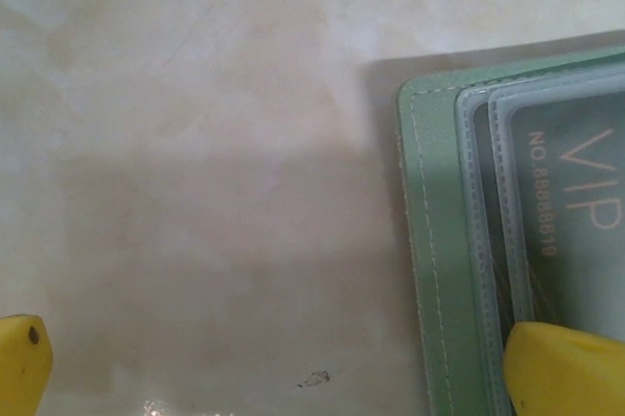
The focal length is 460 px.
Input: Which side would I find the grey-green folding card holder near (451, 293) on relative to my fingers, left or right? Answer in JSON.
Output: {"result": "right"}
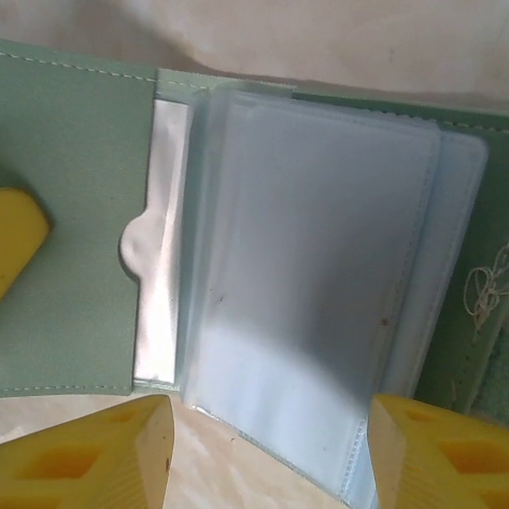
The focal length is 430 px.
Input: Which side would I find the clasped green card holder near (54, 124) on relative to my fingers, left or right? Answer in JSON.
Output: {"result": "left"}
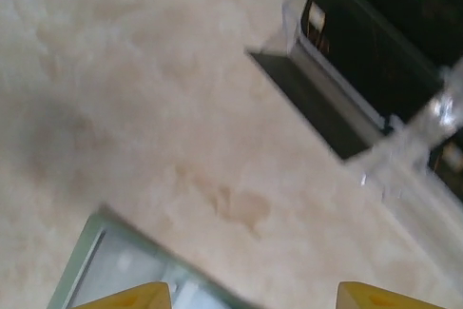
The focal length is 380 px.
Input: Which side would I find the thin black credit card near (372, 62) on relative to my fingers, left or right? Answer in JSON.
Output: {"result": "right"}
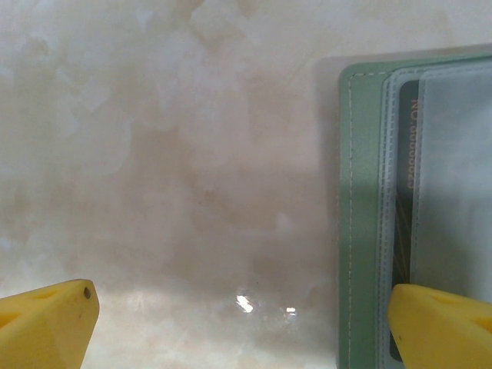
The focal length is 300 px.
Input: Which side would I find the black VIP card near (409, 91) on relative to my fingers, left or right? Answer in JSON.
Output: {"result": "right"}
